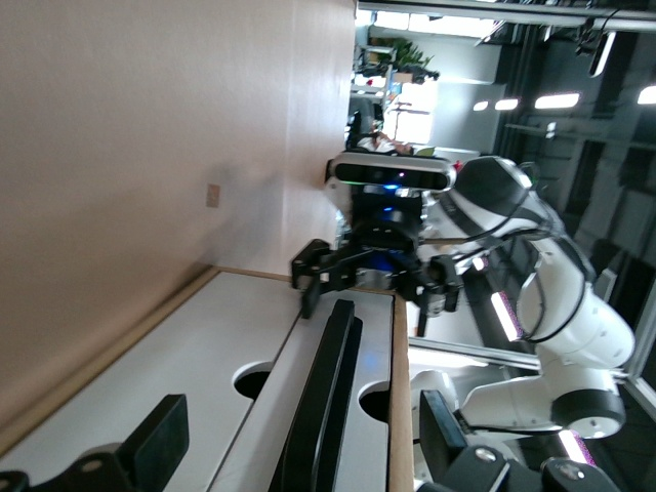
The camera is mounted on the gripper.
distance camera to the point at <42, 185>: 203mm
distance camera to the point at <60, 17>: 200mm
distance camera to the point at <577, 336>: 580mm
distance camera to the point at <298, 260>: 366mm
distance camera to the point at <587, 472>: 93mm
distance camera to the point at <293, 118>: 684mm
